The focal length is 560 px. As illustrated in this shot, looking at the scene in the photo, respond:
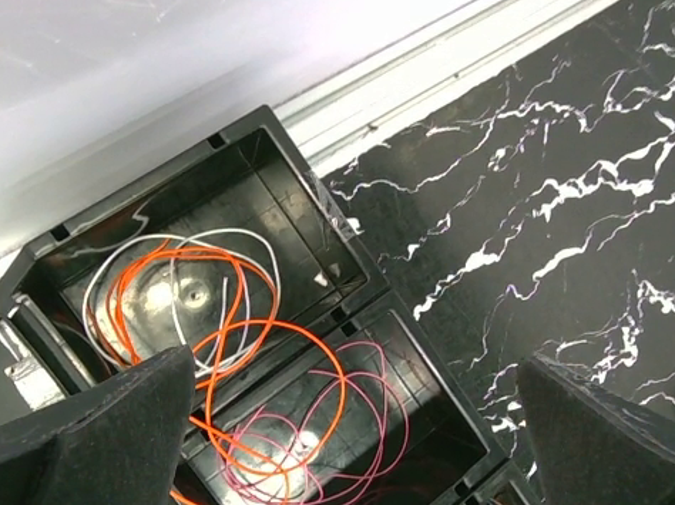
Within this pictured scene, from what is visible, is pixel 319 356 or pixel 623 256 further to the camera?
pixel 623 256

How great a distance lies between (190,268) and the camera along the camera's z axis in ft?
1.172

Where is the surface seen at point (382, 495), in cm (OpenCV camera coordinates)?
(2.9, 15.7, 34.6)

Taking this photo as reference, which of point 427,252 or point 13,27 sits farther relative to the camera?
point 427,252

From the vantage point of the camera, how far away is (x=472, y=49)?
1.506 feet

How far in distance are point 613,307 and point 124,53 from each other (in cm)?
37.9

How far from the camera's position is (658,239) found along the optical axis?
44.2 centimetres

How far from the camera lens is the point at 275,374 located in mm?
287

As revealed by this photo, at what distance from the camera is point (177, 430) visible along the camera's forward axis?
130 millimetres

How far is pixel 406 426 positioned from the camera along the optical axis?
371 mm

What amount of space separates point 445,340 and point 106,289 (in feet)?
0.744

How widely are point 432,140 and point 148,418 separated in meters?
0.337

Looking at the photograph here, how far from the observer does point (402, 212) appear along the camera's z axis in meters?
0.397

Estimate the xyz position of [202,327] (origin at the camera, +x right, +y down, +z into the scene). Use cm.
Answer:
(-8.5, 4.8, 35.4)

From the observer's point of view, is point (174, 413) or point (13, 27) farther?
point (13, 27)

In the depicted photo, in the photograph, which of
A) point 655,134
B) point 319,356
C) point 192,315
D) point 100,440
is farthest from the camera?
point 655,134

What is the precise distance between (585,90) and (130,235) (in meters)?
0.362

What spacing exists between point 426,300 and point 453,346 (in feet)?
0.126

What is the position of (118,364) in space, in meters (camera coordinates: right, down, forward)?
(-0.131, 0.068, 0.336)

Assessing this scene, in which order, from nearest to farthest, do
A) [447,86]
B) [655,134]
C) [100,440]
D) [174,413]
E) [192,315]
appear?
[100,440]
[174,413]
[192,315]
[447,86]
[655,134]

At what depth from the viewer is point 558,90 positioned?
0.440 meters

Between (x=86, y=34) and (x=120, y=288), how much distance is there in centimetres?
16.5

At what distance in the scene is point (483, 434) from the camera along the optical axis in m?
0.305
